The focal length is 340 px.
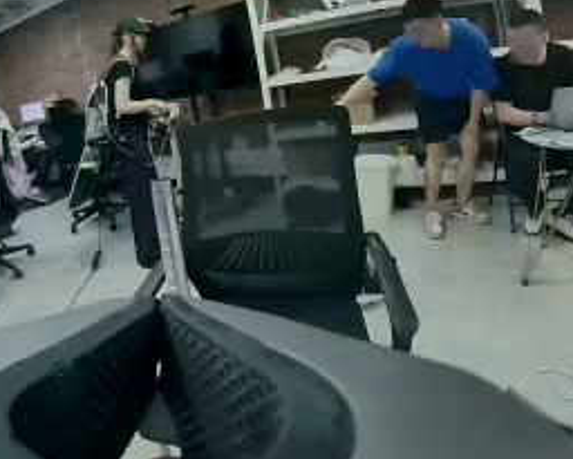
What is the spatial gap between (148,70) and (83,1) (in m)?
1.662

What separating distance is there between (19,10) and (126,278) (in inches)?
175.97

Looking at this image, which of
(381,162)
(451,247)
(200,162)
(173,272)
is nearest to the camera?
(173,272)

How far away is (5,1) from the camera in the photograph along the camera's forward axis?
114.28 inches

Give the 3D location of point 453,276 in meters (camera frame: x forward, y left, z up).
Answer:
(1.879, -0.872, -0.264)

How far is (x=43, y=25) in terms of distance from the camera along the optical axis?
320.4 centimetres

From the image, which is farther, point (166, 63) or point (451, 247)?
point (166, 63)

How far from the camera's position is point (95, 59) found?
10.840 feet

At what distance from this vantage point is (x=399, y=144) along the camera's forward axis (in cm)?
291.0

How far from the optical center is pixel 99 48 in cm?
323.5

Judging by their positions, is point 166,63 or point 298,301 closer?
point 298,301

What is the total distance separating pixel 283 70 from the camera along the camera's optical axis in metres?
2.978

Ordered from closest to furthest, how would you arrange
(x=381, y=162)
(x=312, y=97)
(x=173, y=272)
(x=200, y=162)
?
(x=173, y=272) < (x=200, y=162) < (x=381, y=162) < (x=312, y=97)

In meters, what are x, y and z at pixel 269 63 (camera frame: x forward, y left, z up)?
(2.818, 0.083, 1.437)

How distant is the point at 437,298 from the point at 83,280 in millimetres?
2056

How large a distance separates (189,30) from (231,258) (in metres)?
2.551

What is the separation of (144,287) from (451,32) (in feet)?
5.929

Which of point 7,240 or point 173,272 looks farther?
point 7,240

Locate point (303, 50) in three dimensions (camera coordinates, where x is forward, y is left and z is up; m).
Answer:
(2.931, -0.234, 1.605)

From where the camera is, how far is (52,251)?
2.385 metres

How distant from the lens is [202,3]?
2.882 meters

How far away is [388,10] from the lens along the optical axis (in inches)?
91.85

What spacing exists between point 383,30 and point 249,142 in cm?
251.9
